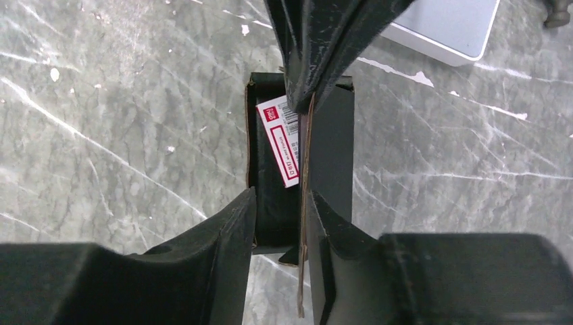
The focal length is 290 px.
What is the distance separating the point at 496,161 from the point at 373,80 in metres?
0.15

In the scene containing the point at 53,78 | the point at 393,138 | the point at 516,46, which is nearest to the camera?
the point at 53,78

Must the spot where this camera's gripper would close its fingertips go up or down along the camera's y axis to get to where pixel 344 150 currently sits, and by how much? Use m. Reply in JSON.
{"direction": "up", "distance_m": 0.027}

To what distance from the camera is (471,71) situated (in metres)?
0.28

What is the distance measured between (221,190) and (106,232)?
0.303ft

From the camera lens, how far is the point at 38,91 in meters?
0.21

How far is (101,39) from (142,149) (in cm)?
8.5

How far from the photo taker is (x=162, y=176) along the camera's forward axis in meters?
0.23

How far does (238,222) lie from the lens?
0.10 m

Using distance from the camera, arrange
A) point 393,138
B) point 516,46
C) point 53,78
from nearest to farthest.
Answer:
point 53,78, point 393,138, point 516,46

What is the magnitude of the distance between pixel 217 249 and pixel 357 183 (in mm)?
203

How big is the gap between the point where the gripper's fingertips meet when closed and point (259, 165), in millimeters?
93

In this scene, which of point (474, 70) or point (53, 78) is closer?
point (53, 78)

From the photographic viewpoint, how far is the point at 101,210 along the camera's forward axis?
222 millimetres

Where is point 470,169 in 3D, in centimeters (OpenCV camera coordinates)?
(17.6, 0.8, 28.7)

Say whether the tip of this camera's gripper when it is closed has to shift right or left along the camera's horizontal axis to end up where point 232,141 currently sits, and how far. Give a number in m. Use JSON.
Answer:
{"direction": "left", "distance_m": 0.042}

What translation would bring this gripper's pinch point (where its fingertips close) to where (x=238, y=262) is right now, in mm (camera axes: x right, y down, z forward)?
(-12, 15, -53)

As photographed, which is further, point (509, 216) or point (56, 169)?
point (509, 216)

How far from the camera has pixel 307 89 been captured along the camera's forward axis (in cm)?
13.9

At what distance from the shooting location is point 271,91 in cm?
22.3

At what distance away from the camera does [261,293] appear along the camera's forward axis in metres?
0.25

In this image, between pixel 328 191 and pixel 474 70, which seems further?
pixel 474 70

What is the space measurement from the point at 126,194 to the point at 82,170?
0.114 feet

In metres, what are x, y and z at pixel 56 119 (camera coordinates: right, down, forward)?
(-0.172, -0.030, 0.212)

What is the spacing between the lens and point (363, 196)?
0.27 metres

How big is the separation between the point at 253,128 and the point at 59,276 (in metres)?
0.21

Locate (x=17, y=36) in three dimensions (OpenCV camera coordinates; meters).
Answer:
(-0.192, -0.087, 0.203)
